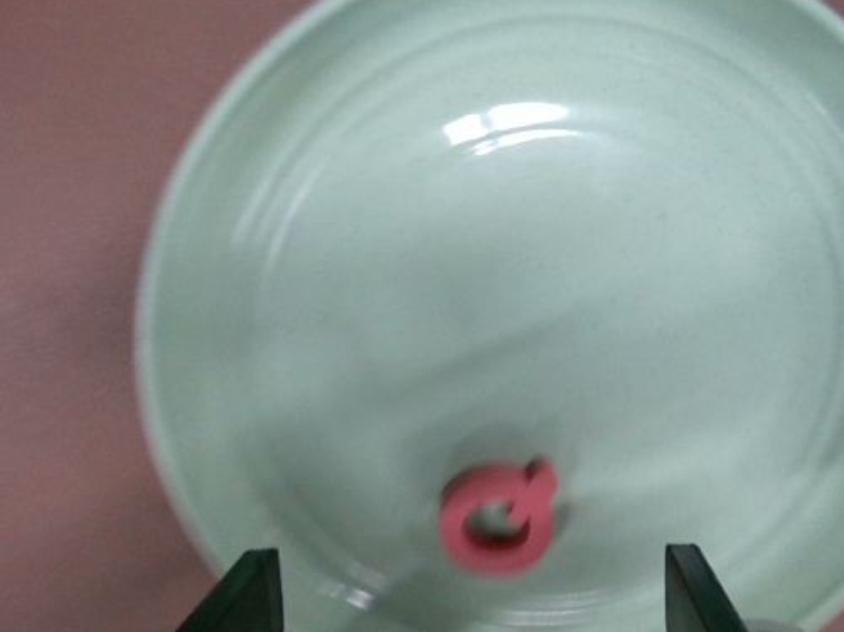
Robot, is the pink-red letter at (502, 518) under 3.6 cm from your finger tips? Yep.
